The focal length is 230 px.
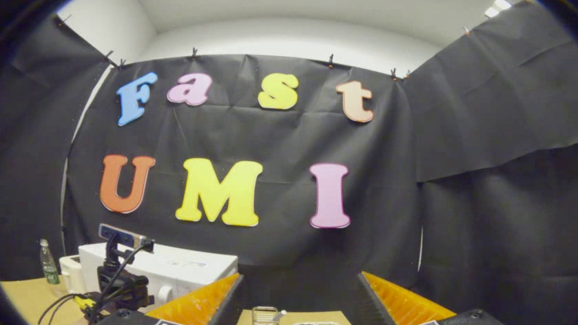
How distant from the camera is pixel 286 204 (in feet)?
2.87

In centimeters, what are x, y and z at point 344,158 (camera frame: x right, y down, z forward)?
(24.6, -2.6, 95.6)

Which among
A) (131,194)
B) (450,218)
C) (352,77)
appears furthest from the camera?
(352,77)

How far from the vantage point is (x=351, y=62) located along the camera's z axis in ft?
4.09

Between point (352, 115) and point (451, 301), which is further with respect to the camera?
point (352, 115)

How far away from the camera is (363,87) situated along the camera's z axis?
1133mm

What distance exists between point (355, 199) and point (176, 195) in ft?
2.52

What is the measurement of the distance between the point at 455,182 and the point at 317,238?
0.63 m

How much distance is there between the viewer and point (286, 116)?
1.02 meters

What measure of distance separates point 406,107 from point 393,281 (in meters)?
1.02

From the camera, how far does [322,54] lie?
126.5cm

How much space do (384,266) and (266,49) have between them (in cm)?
152.0

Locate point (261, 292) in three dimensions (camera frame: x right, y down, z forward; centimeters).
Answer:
(-11.5, 58.4, 73.4)

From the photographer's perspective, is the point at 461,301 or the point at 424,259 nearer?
the point at 461,301

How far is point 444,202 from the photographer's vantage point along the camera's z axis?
2.425 ft

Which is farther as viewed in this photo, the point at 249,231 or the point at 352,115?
the point at 352,115

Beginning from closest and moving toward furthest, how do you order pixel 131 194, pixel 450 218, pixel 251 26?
pixel 450 218, pixel 131 194, pixel 251 26

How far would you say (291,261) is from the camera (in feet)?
2.59

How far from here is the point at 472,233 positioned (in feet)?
1.82

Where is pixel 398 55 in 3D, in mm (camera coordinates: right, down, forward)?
(825, -978, 1381)

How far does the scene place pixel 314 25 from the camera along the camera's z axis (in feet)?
4.95

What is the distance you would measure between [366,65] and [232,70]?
826mm

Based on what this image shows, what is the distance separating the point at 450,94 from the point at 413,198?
58.9 centimetres
